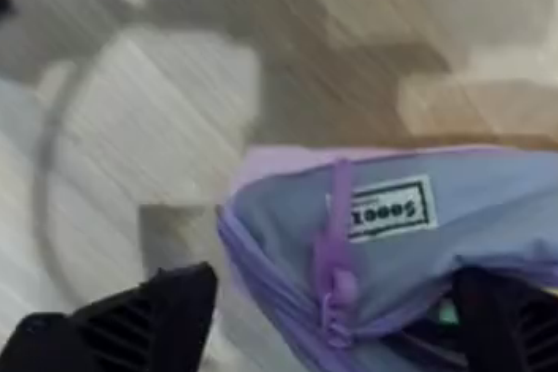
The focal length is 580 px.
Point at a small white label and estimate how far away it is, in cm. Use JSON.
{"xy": [394, 203], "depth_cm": 20.8}
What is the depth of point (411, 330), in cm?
21.2
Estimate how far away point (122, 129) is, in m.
0.243
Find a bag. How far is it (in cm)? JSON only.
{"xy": [351, 225], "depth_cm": 20.7}
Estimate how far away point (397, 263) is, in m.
0.199
